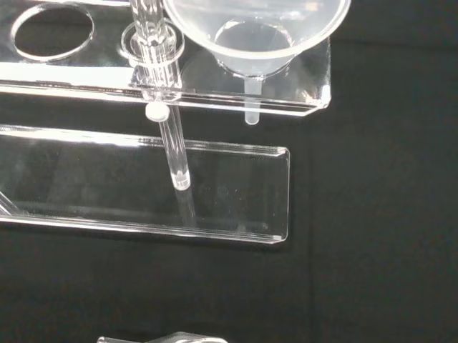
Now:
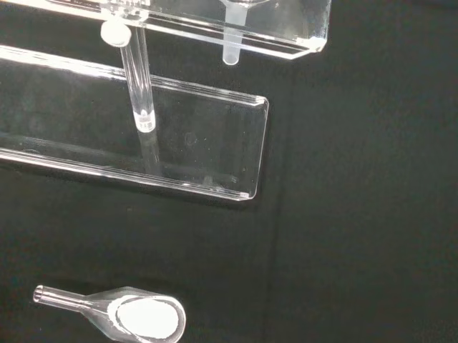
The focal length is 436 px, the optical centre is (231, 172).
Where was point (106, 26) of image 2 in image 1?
[149, 107]
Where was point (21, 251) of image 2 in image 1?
[82, 307]
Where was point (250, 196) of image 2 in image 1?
[282, 238]
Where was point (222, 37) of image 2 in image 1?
[243, 105]
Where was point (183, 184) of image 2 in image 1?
[220, 233]
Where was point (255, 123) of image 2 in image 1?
[279, 172]
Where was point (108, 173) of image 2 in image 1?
[152, 229]
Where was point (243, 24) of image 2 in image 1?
[260, 93]
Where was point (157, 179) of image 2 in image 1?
[196, 231]
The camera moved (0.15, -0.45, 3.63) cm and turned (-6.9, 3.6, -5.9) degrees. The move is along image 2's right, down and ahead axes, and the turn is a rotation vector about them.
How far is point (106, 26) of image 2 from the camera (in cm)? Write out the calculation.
Same point in image 1: (149, 107)
Lens distortion: small
Without the rotation = (149, 107) rotated by (6.9, -3.6, 5.9) degrees = (128, 41)
Parallax in x = 128 − 106 = 22 px
Pixels from centre = 128 − 231 = -103 px
Depth = (focal length × move right − pixels from centre × move ahead) / parallax = (436 × 0.15 − (-103) × 3.63) / 22 = (65.4 − (-373.89)) / 22 = 439.29 / 22 = 20.0 cm
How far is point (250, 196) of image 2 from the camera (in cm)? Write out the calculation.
Same point in image 1: (282, 238)
Lens distortion: small
Without the rotation = (282, 238) rotated by (6.9, -3.6, 5.9) degrees = (250, 188)
Parallax in y = 188 − 196 = -8 px, too small to triangulate
Estimated depth ≈ 35.3 cm
